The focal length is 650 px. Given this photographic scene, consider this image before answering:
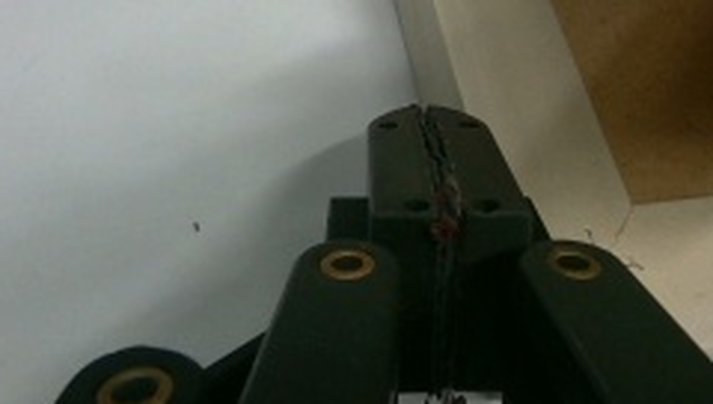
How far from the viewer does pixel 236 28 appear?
0.128 meters

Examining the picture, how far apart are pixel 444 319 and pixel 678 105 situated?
93 millimetres

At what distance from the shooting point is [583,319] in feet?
0.212

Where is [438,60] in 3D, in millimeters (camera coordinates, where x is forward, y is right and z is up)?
(120, 15, 27)

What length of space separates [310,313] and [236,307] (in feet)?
0.140

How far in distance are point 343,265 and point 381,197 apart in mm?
12

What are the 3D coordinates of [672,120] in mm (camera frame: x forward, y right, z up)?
(140, 70, 18)

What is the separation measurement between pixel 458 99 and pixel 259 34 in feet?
0.141

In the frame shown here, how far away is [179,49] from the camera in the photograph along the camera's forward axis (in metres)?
0.124

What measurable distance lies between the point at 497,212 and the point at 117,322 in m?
0.062

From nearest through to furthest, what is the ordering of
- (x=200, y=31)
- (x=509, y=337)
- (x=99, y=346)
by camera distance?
(x=509, y=337) → (x=99, y=346) → (x=200, y=31)

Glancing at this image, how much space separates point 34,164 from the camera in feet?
0.364

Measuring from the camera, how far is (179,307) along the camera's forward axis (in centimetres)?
10.5

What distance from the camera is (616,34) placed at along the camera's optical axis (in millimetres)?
146

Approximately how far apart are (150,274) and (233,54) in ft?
0.151

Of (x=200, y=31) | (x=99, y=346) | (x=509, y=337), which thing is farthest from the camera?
(x=200, y=31)

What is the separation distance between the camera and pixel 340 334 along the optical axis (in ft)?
0.209

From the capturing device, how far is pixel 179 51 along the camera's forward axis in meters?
0.124

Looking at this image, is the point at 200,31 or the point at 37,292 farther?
the point at 200,31

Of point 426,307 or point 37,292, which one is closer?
point 426,307

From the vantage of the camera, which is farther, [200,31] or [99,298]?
[200,31]

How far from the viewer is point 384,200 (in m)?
0.082

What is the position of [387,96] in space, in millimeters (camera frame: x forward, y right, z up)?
(123, 6, 20)
